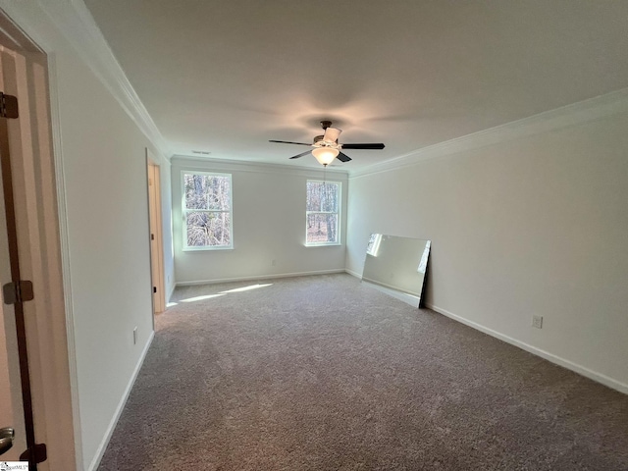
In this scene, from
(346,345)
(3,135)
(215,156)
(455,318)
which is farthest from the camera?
(215,156)

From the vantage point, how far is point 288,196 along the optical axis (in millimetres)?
5465

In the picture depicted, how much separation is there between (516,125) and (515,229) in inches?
42.5

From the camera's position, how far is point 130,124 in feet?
7.32

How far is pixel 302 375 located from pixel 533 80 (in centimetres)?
285

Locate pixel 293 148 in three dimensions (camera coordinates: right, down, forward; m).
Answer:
(-0.29, -1.27, 3.92)

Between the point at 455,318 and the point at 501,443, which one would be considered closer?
the point at 501,443

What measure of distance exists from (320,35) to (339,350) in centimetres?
259

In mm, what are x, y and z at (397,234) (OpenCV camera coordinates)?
(1448, -25, 4625)

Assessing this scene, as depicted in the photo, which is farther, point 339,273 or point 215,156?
point 339,273

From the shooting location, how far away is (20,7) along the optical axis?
93cm

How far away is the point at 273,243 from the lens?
5.46 meters

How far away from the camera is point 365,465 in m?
1.49

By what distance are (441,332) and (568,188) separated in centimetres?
193

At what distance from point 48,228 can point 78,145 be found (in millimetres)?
467

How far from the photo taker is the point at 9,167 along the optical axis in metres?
1.09

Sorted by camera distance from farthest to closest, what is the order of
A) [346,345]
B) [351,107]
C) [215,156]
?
[215,156] → [346,345] → [351,107]

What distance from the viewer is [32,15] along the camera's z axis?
99 centimetres

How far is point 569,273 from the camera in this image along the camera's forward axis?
97.3 inches

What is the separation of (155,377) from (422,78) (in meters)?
3.09

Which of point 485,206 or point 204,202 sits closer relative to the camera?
point 485,206

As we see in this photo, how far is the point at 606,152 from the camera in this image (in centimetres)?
222

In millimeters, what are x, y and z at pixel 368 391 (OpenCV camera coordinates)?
(431, 1231, 2121)
